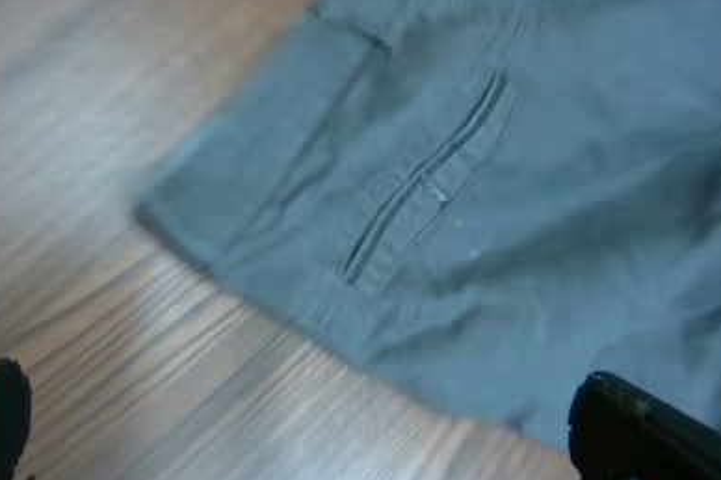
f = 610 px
| the grey garment at 539,175 offset from fingertips along pointing direction | 232 millimetres. |
| the grey garment at 539,175 left-right relation to gripper | Right. |
